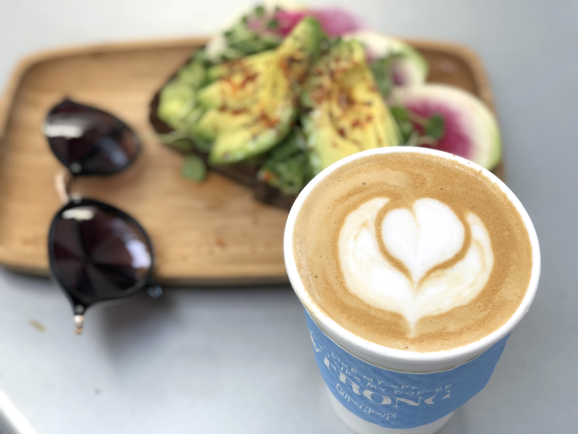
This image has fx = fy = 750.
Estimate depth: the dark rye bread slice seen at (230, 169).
17.5in.

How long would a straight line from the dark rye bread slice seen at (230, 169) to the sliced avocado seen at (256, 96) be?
1.8in.

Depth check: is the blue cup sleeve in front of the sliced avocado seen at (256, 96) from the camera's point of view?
Yep.

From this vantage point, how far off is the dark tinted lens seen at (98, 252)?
16.4in.

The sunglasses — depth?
16.7in.

